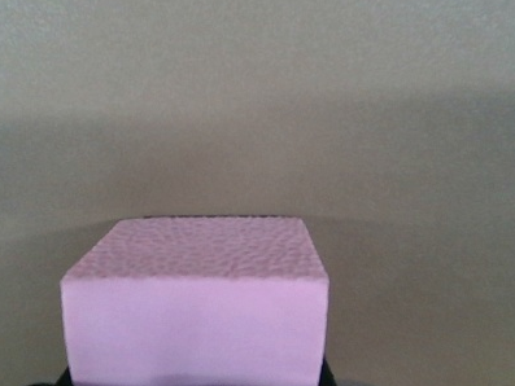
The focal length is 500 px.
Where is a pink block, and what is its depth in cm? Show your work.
Pixel: (195, 315)
Opposite edges: (68, 350), (322, 350)
Apparent size = 322 - 68 = 254 px
Actual size: about 5.9 cm
Distance = focal length * actual size / apparent size = 500 * 5.9 / 254 = 11.6 cm
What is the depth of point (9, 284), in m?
0.18
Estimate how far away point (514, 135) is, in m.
0.16
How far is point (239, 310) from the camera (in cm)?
11.3
